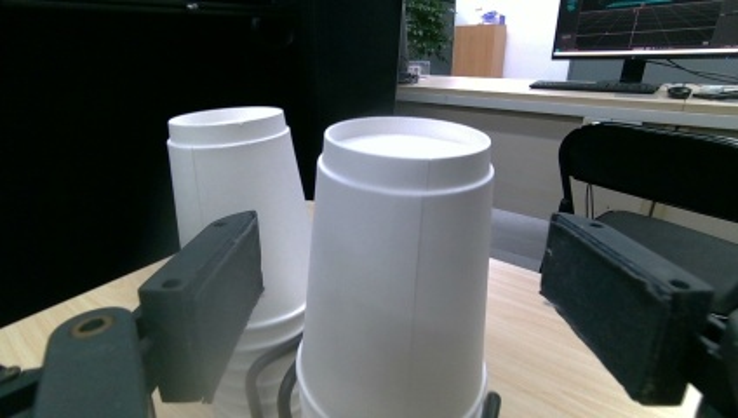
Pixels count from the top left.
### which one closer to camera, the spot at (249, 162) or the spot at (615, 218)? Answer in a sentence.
The spot at (249, 162) is closest.

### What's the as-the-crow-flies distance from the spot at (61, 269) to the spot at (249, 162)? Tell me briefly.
Somewhere around 1.227 m.

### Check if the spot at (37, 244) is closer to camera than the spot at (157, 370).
Nope

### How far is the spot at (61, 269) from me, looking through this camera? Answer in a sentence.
The depth is 1.078 m.

